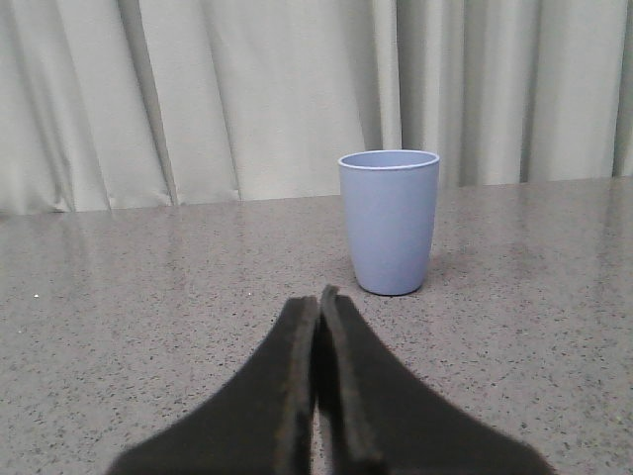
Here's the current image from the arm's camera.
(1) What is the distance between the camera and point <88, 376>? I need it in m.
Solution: ~0.302 m
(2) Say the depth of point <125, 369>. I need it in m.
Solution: ~0.307 m
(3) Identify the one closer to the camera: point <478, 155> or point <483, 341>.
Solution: Point <483, 341>
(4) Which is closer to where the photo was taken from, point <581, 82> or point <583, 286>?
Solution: Point <583, 286>
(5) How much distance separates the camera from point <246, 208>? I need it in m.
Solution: ~0.662 m
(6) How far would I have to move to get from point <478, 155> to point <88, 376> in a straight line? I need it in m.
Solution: ~0.588 m
